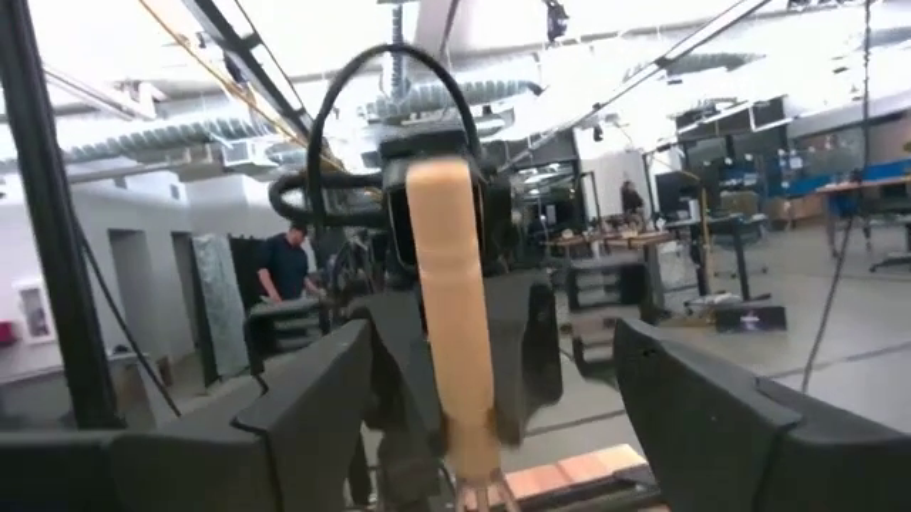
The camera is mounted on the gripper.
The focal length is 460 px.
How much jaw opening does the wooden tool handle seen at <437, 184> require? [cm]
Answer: 1.6 cm
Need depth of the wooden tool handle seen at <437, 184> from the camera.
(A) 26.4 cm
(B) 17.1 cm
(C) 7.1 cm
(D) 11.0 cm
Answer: D
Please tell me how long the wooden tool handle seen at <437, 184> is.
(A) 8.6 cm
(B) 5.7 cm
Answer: A
